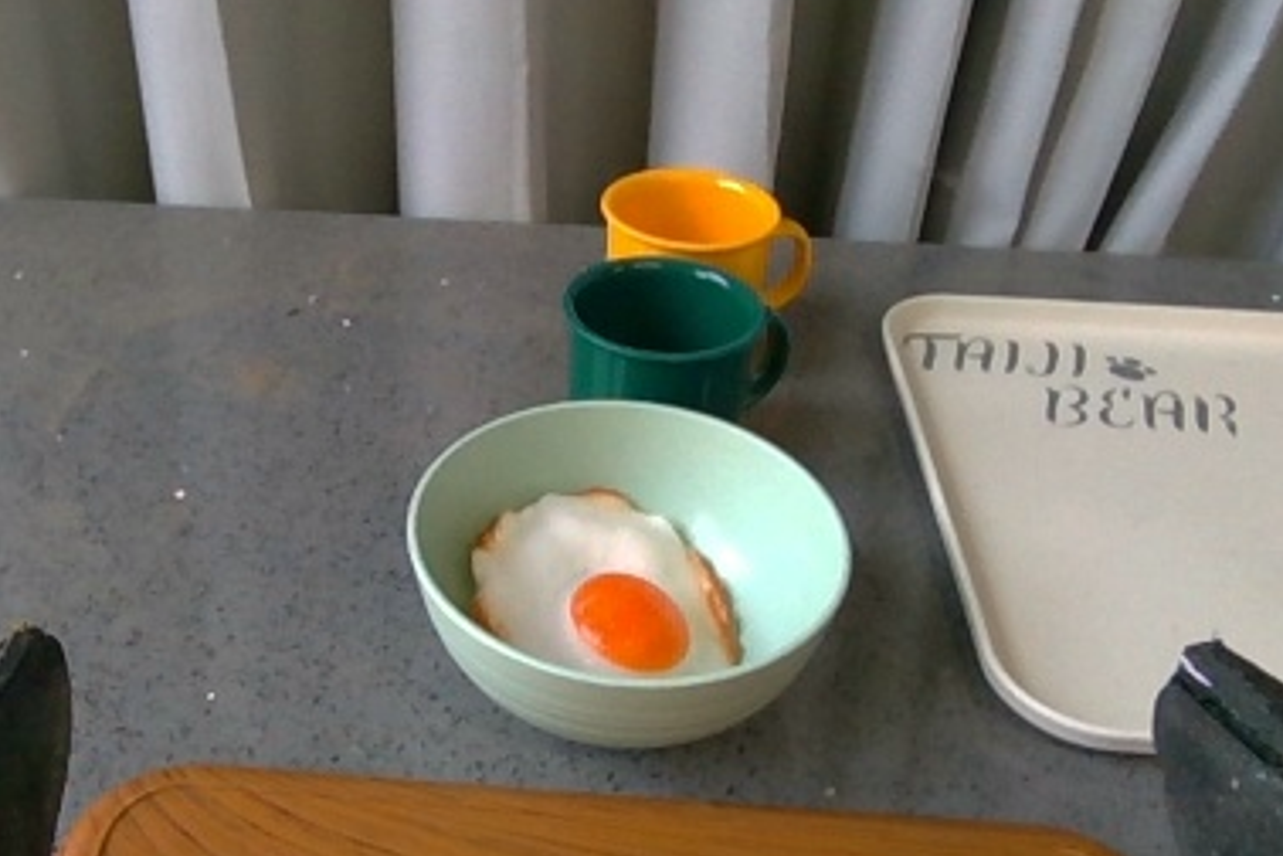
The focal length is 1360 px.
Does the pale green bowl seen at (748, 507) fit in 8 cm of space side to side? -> nope
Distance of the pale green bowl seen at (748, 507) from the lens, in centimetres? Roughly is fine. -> about 44 cm
